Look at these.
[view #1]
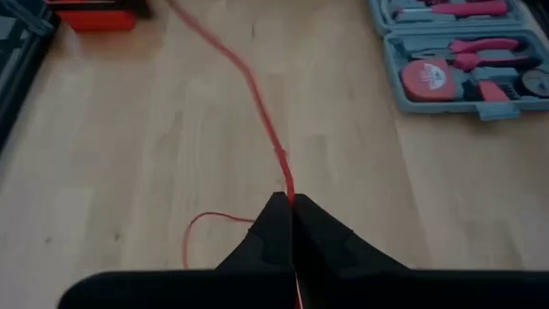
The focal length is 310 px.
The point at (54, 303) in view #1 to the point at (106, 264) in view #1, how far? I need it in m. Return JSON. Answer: {"value_m": 0.055}
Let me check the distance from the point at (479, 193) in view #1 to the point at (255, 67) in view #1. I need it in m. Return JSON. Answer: {"value_m": 0.307}
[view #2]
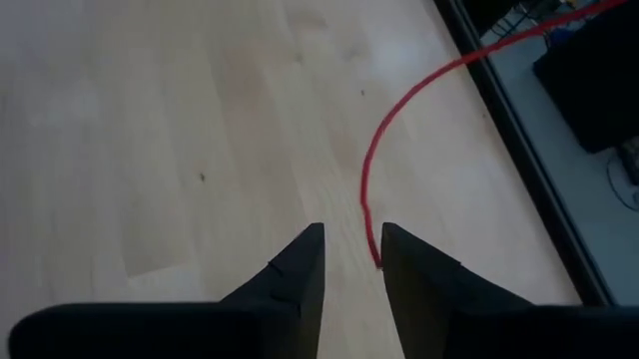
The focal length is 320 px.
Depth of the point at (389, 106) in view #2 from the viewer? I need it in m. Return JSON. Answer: {"value_m": 0.335}
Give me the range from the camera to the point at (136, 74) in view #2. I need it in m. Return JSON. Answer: {"value_m": 0.257}
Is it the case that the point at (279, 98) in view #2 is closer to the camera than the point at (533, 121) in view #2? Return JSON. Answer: {"value": true}
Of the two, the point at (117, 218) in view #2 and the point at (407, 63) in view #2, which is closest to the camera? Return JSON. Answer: {"value": "point at (117, 218) in view #2"}
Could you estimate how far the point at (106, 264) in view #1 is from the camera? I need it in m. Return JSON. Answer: {"value_m": 0.294}
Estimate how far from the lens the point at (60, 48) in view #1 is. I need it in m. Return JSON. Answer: {"value_m": 0.436}
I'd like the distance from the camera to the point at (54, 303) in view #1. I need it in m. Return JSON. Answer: {"value_m": 0.277}
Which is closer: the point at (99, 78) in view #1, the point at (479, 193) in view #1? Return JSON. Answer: {"value": "point at (479, 193) in view #1"}
